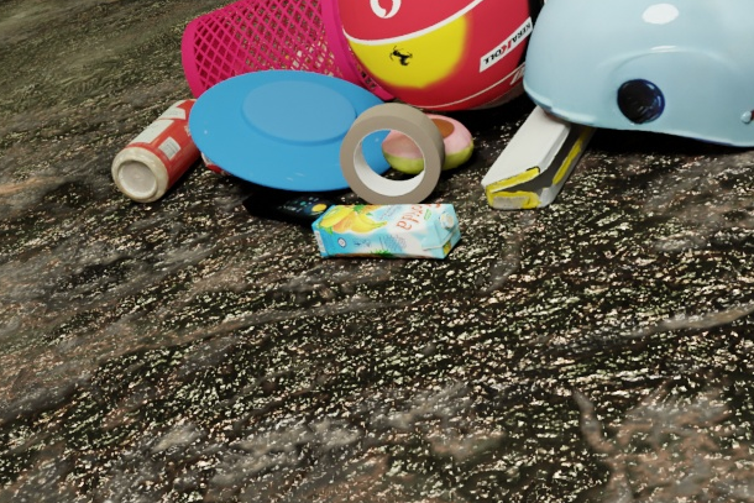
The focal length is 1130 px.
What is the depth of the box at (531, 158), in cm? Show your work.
Opposite edges: (566, 121), (502, 209)
Physical size parallel to the image plane ~ 10.0 cm
Size in pixels = sqrt((566 - 502)**2 + (209 - 121)**2) = 109 px
Depth = focal length * physical size / size in pixels = 1130 * 10.0 / 109 = 103.7 cm
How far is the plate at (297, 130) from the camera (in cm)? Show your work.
Opposite edges: (189, 131), (382, 101)
Physical size parallel to the image plane ~ 20.2 cm
Size in pixels = sqrt((382 - 189)**2 + (131 - 101)**2) = 195 px
Depth = focal length * physical size / size in pixels = 1130 * 20.2 / 195 = 117.1 cm
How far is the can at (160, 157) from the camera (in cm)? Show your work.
Opposite edges: (112, 176), (194, 100)
Physical size parallel to the image plane ~ 12.9 cm
Size in pixels = sqrt((194 - 112)**2 + (176 - 100)**2) = 112 px
Depth = focal length * physical size / size in pixels = 1130 * 12.9 / 112 = 130.2 cm
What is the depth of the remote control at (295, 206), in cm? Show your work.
Opposite edges: (243, 200), (328, 209)
Physical size parallel to the image plane ~ 8.1 cm
Size in pixels = sqrt((328 - 243)**2 + (209 - 200)**2) = 85 px
Depth = focal length * physical size / size in pixels = 1130 * 8.1 / 85 = 107.7 cm
